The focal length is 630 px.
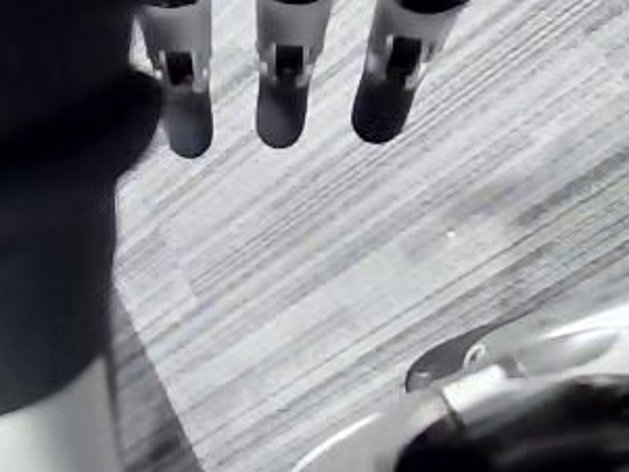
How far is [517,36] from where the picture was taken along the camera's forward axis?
0.609 m

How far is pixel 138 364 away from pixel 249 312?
0.481ft

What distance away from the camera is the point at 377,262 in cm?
61.6

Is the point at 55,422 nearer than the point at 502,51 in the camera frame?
Yes

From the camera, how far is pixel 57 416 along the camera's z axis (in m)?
0.060

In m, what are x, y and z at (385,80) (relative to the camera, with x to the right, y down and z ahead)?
(0.021, -0.045, 0.184)

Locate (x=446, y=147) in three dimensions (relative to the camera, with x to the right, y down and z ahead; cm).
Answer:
(12.5, -8.6, 61.2)

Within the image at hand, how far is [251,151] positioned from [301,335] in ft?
0.665

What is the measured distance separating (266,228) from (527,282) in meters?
0.254

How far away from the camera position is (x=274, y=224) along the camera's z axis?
2.141 ft

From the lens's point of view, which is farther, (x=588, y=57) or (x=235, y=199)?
(x=235, y=199)

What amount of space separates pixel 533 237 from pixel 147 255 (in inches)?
15.73

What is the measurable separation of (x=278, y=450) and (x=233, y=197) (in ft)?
0.868

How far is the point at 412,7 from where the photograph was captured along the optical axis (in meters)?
0.141

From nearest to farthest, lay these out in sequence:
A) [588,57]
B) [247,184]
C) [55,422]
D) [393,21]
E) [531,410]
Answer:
[55,422]
[531,410]
[393,21]
[588,57]
[247,184]

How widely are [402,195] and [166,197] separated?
263 millimetres

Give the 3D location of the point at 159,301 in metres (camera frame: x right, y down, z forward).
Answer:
(-0.170, 0.072, 0.685)

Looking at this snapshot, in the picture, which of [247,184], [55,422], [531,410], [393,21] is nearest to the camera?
[55,422]

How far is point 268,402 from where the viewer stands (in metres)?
0.633

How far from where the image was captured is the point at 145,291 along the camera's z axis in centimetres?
69.2

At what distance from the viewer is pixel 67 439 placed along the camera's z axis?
61 millimetres

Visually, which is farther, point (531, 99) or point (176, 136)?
point (531, 99)

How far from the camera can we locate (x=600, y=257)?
1.861ft
